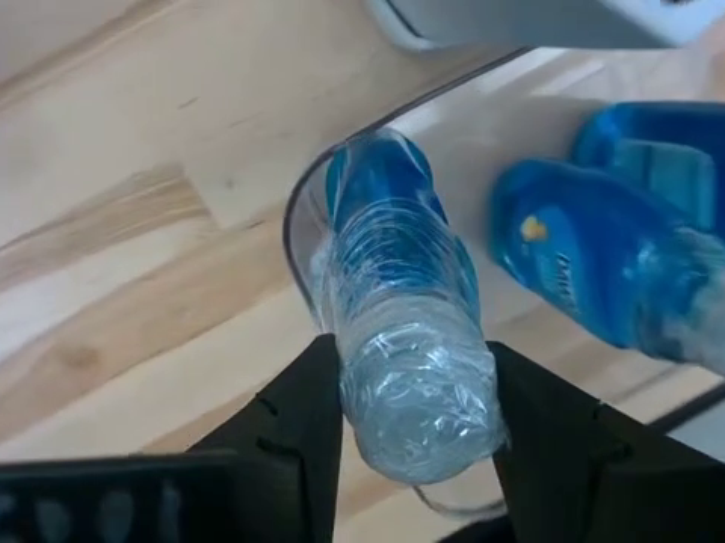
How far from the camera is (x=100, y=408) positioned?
1.002 ft

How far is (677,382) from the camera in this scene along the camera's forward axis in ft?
1.208

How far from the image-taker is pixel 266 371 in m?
0.325

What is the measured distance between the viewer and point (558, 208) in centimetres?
22.4

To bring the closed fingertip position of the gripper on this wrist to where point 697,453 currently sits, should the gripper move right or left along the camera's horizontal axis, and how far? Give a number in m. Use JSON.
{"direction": "right", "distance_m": 0.031}

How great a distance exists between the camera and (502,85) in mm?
275

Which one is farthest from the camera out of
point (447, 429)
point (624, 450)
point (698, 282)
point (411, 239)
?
point (698, 282)

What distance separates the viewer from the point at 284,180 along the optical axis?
0.284 metres

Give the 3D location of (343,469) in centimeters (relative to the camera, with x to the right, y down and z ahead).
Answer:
(-1.3, 13.4, 32.8)

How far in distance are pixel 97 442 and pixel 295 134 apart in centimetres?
23.0

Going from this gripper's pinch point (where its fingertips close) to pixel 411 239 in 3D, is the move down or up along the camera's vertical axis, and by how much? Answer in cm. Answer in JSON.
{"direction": "up", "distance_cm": 2.8}

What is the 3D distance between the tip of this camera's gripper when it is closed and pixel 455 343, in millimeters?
21

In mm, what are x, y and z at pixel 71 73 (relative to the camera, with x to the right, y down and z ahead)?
(-143, -98, 243)

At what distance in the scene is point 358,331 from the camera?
0.310 ft

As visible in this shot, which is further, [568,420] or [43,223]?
[43,223]

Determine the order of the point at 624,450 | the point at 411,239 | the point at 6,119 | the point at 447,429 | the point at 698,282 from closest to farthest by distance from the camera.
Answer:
1. the point at 624,450
2. the point at 447,429
3. the point at 411,239
4. the point at 698,282
5. the point at 6,119

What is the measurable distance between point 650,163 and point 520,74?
92mm

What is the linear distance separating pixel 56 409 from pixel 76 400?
1.3cm

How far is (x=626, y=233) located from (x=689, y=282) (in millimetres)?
38

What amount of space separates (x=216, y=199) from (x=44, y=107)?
0.093 metres

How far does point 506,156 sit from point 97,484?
0.283 m

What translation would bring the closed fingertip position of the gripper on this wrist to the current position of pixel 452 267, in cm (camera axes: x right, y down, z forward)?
(0.8, -2.1, 0.2)

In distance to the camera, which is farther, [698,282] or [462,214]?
[462,214]

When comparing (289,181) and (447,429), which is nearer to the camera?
(447,429)

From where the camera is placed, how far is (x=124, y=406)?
1.015 feet

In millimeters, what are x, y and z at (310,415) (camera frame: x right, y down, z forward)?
(-7, 21, 70)

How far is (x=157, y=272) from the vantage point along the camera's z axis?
287mm
